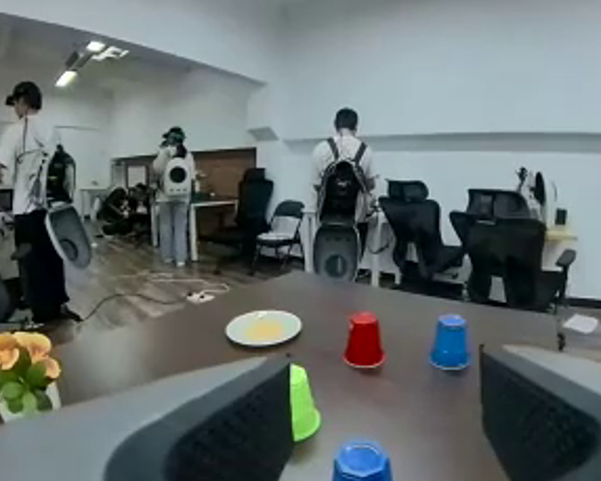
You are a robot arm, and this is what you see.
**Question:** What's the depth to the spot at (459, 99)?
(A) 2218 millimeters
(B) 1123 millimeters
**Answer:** (A) 2218 millimeters

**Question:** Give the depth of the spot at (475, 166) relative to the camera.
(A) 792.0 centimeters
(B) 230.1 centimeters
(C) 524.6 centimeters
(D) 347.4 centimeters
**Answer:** (B) 230.1 centimeters

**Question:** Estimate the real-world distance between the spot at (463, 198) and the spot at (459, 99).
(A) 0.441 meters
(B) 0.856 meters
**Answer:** (B) 0.856 meters

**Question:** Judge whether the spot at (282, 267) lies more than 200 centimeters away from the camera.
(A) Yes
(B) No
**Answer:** (A) Yes

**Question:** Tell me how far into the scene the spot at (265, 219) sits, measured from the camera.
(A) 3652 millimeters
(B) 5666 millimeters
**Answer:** (A) 3652 millimeters

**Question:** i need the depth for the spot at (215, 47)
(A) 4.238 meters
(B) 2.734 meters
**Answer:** (B) 2.734 meters

